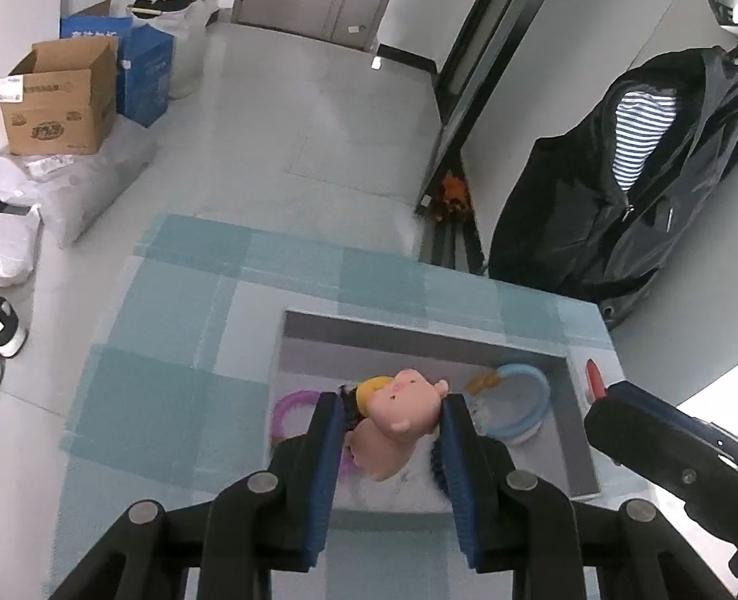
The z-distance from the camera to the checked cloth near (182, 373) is 218 millimetres.
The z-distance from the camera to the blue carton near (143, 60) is 802 millimetres.
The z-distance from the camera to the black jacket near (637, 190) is 363 millimetres.
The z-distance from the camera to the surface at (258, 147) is 1093 millimetres.
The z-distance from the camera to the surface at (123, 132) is 804 millimetres.
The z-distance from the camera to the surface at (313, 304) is 282 millimetres.
